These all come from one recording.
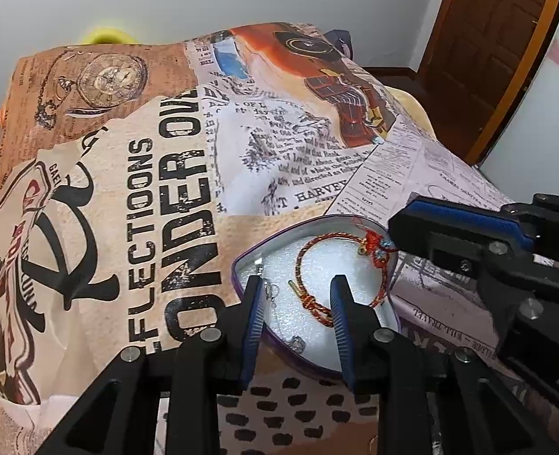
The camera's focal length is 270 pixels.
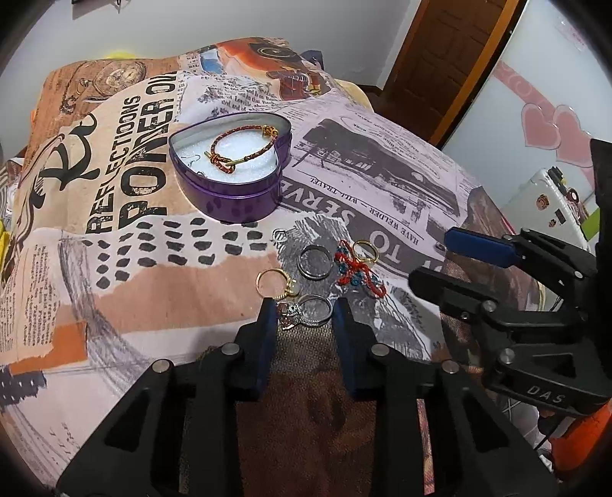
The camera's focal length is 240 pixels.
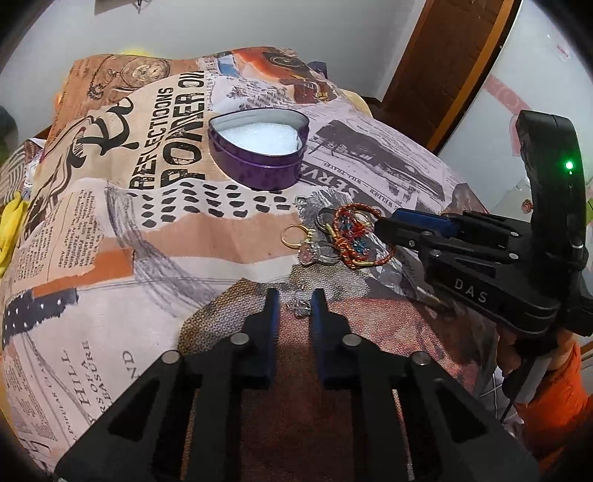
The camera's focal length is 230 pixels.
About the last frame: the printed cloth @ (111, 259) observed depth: 92 mm.
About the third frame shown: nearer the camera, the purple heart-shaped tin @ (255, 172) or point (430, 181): The purple heart-shaped tin @ (255, 172).
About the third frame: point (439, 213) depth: 199 mm.
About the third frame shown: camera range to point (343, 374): 64 mm.
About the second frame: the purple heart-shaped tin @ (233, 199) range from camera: 136 mm.
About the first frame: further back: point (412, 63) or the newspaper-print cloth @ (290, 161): Point (412, 63).
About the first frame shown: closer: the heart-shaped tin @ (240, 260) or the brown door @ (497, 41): The heart-shaped tin.
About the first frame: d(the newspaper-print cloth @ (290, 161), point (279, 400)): 181 mm.
